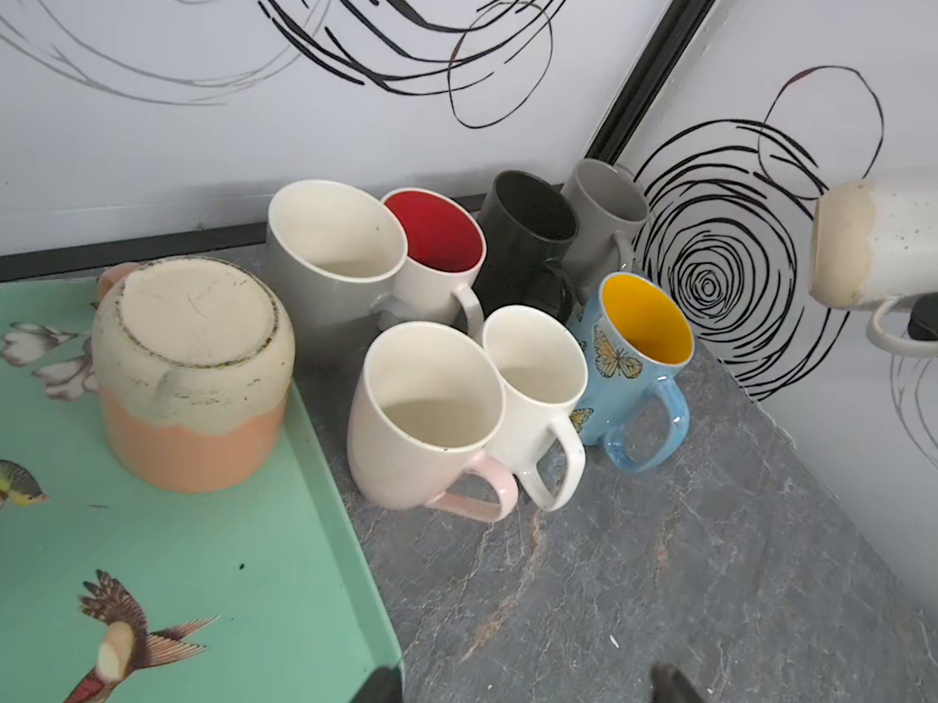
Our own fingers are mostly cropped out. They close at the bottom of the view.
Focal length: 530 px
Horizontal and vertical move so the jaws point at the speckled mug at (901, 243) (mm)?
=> 228 to the right, 13 up
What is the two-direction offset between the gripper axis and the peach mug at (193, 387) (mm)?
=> 153 to the left, 24 down
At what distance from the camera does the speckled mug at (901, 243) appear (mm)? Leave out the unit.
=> 324
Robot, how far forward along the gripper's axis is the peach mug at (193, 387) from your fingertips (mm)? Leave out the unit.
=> 155
